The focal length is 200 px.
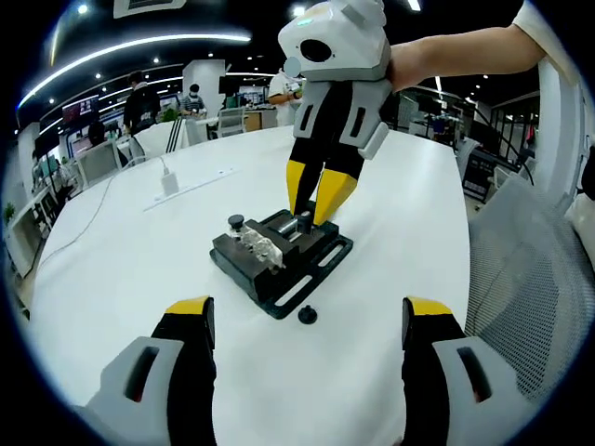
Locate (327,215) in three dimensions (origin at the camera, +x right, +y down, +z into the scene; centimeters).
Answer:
(1.8, -0.1, 15.6)

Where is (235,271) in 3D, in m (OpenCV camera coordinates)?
(-0.072, 0.057, 0.188)

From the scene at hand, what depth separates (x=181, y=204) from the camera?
36.2 centimetres

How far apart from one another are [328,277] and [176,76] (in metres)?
6.707

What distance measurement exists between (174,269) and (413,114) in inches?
215.14

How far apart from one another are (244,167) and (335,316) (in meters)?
0.488

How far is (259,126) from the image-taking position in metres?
5.233

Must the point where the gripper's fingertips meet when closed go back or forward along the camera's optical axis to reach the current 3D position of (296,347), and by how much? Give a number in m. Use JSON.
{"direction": "forward", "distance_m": 0.034}

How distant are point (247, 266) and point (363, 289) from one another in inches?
5.11

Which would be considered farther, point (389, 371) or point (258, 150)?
point (258, 150)

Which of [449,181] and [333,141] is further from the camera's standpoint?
[449,181]

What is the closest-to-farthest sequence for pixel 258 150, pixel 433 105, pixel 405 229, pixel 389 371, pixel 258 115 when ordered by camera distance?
pixel 389 371, pixel 405 229, pixel 258 150, pixel 433 105, pixel 258 115

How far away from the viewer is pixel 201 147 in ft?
2.773

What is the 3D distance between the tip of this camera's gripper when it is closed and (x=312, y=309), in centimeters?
7.0

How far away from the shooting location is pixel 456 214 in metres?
0.355

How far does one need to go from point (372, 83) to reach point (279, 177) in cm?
37.7

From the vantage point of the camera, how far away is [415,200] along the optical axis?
1.320 ft

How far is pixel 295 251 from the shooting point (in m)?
0.205

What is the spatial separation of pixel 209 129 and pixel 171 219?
3687 millimetres

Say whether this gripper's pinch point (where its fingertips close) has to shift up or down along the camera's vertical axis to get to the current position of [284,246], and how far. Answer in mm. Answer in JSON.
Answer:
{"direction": "up", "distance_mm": 28}

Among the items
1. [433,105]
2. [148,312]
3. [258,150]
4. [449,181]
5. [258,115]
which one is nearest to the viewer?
[148,312]

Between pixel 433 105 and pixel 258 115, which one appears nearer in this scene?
pixel 433 105

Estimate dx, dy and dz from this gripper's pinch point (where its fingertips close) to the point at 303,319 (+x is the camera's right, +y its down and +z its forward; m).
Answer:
(-0.005, 0.040, 0.056)

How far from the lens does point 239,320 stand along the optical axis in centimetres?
17.0

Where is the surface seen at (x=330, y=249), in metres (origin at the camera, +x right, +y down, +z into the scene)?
(0.034, 0.044, 0.259)

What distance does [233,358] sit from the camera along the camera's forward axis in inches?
5.30

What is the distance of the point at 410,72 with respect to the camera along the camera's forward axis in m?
0.120
